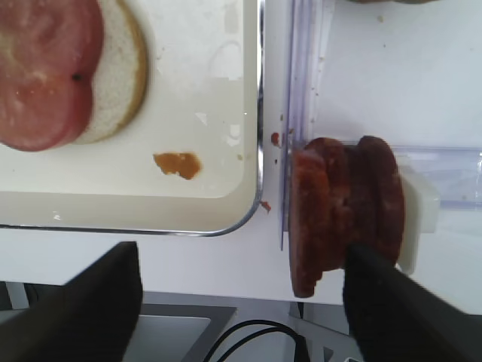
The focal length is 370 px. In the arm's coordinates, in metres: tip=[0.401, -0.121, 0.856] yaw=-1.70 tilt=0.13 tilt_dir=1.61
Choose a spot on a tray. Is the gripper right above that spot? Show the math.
Tray: pixel (108, 185)
Where the gripper would land: (259, 183)
Gap right in the picture ≈ -0.088 m
Gap up in the picture ≈ -0.014 m
Picture right, in the arm's axes = (cos(yaw), sin(yaw)) = (cos(-1.70), sin(-1.70)) = (-0.129, -0.992)
Picture up, in the arm's axes = (-sin(yaw), cos(yaw)) = (0.992, -0.129)
Move = gap right × picture right + gap up × picture up = -0.088 × (-0.129, -0.992) + (-0.014) × (0.992, -0.129) = (-0.003, 0.089) m
Target = tip + move = (0.401, -0.121) + (-0.003, 0.089) = (0.398, -0.032) m
Length of the move = √((-0.003)² + 0.089²) = 0.089 m
Lined up (within 0.02 m)? 0.089 ≥ 0.02, so no
